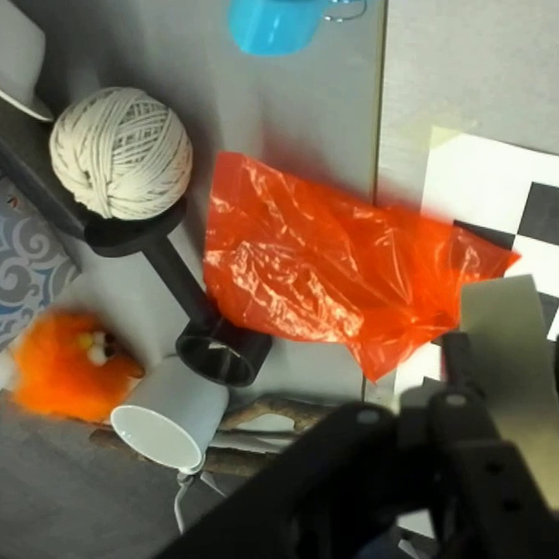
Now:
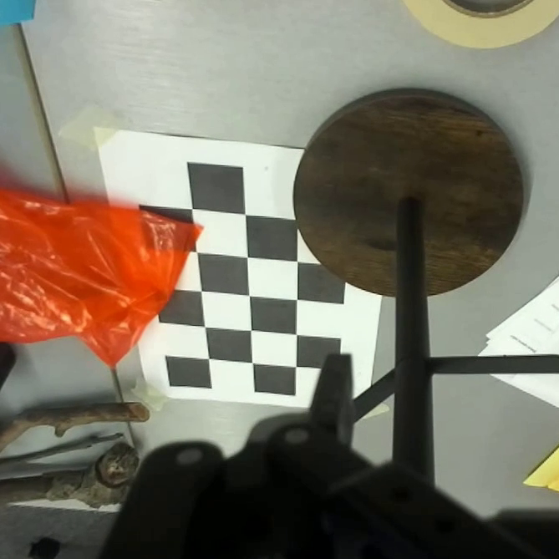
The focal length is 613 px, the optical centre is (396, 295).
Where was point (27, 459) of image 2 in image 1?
[256, 436]
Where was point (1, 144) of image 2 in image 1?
[323, 131]
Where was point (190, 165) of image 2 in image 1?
[535, 186]
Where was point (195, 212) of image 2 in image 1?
[519, 239]
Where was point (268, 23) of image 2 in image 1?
out of view
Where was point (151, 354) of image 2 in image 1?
[411, 372]
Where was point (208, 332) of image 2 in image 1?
hidden
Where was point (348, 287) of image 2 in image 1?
out of view
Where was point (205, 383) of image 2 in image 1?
hidden
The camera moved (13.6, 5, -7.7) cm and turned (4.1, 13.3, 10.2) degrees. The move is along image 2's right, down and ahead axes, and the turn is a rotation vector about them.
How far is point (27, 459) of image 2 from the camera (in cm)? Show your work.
Same point in image 1: (256, 436)
Lens distortion: small
With the camera's turn undone = (256, 436) rotated by (-4.1, -13.3, -10.2) degrees = (126, 535)
Parallax in x = 126 - 27 = 99 px
Pixels from centre = 126 - 396 = -270 px
Depth = (focal length * move right - pixels from centre * move ahead) / parallax = (613 * 13.6 - (-270) * (-7.7)) / 99 = (8336.8 - 2079) / 99 = 6257.8 / 99 = 63.2 cm
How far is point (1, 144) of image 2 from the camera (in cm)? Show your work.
Same point in image 1: (323, 131)
Lens distortion: small
With the camera's turn undone = (323, 131) rotated by (-4.1, -13.3, -10.2) degrees = (149, 198)
Parallax in x = 149 - 1 = 148 px
Pixels from centre = 149 - 396 = -247 px
Depth = (focal length * move right - pixels from centre * move ahead) / parallax = (613 * 13.6 - (-247) * (-7.7)) / 148 = (8336.8 - 1901.9) / 148 = 6434.9 / 148 = 43.5 cm
